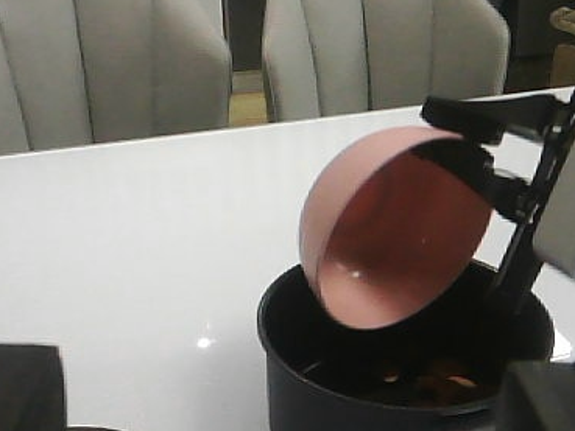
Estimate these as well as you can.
farther one between the surface at 237,297 and the surface at 423,39 = the surface at 423,39
distance camera to the surface at 527,372 = 101 mm
3D distance between the surface at 134,297 and the surface at 423,39 = 994 mm
Euclidean distance the surface at 527,372 to the surface at 198,67 = 1270 mm
the surface at 206,189 minus the surface at 488,343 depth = 325 mm
closer one (the surface at 198,67, the surface at 134,297) = the surface at 134,297
distance the surface at 488,343 to the surface at 237,297 = 218 mm
